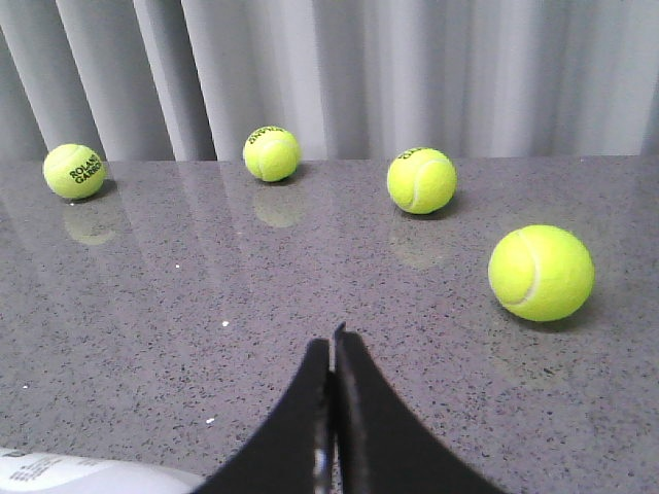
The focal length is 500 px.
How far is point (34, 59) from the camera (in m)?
0.691
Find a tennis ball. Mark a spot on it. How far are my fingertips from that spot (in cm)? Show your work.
Where the fingertips would meet: at (336, 373), depth ≈ 11.7 cm
Tennis ball: at (541, 270), depth ≈ 32.1 cm
Forward = object depth - fingertip depth = 32.1 - 11.7 = 20.4 cm
Right of the fingertips ≈ 13.1 cm
Down from the fingertips ≈ -1.0 cm
Distance = sqrt(forward^2 + right^2 + down^2) = sqrt(20.4^2 + 13.1^2 + (-1.0)^2) = 24.3 cm
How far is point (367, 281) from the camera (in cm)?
41.3
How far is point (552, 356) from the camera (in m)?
0.321
